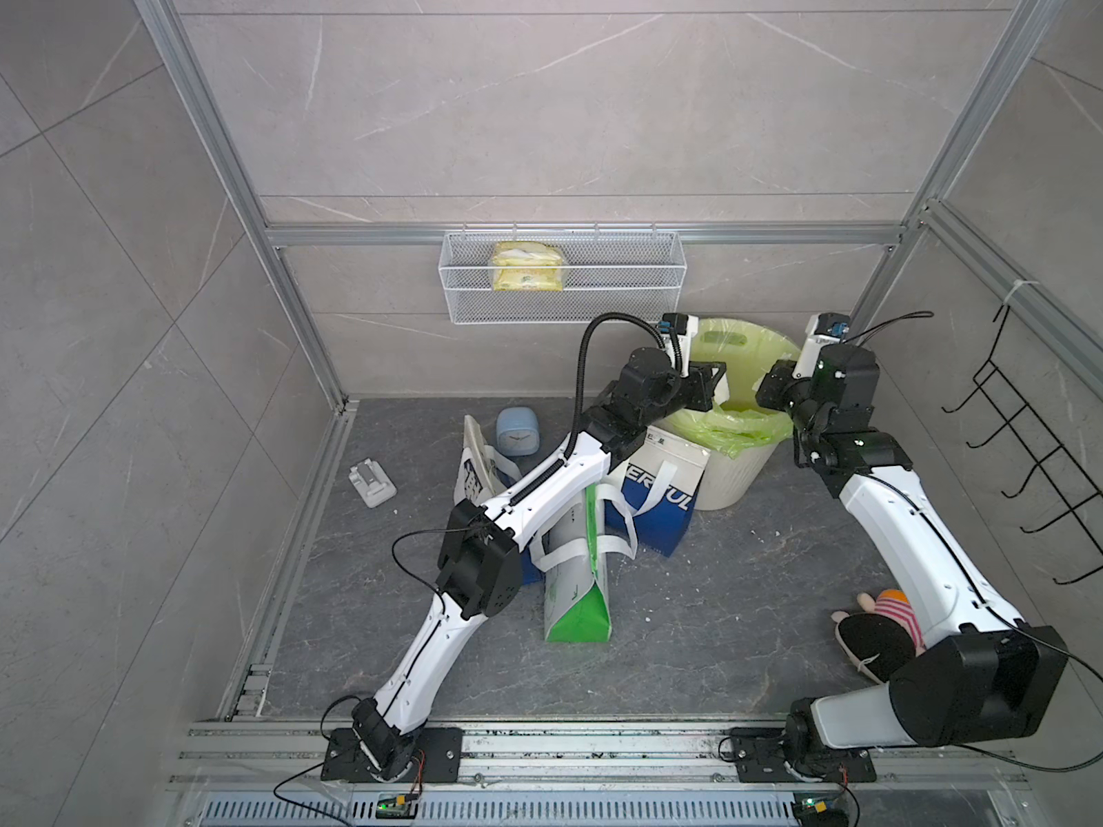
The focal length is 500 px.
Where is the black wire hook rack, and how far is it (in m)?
(1068, 480), 0.677 m
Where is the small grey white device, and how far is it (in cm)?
(369, 479), 106.0 cm
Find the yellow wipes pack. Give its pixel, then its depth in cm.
(519, 267), 88.6 cm
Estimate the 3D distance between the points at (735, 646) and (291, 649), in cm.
76.2
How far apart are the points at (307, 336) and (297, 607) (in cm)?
56.2
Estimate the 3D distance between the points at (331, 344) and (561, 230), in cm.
59.7
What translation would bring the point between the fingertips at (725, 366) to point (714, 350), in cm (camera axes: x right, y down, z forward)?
3.5, -5.5, 16.2
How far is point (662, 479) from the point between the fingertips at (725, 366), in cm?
20.7
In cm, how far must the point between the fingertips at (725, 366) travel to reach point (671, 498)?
23.4
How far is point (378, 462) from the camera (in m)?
1.100
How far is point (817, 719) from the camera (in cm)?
64.3
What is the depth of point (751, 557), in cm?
96.4
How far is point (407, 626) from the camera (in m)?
0.881
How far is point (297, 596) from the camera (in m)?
0.917
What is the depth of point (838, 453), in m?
0.558
